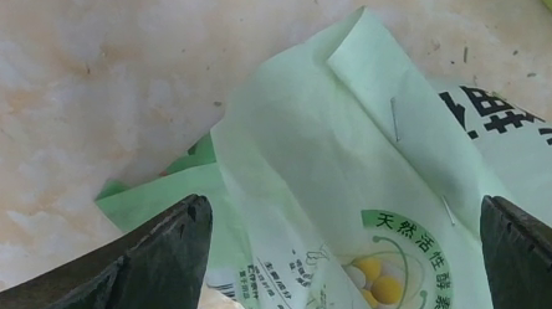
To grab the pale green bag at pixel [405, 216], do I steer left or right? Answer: Right
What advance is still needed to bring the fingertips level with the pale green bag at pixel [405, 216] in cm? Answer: 0.8 cm
